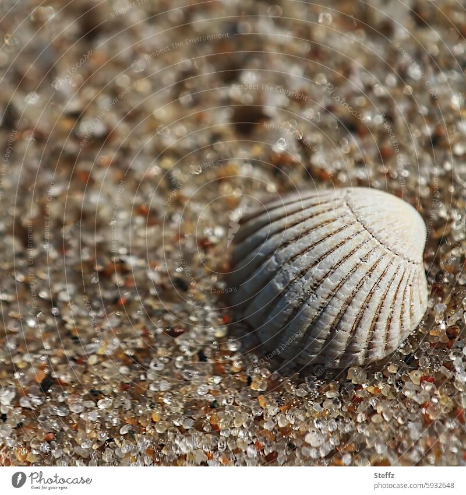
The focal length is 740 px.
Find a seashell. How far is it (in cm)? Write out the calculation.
Pixel: (332, 274)
Endpoints: (230, 283), (423, 267)
Size in the image = sqrt((423 - 230)^2 + (283 - 267)^2) = 194 px
Physical size ≈ 1.7 cm
Distance = focal length * physical size / size in the image = 740 * 1.7 / 194 = 6.5 cm
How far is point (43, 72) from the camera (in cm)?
7.2
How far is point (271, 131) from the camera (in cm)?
7.6
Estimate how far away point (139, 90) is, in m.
0.075
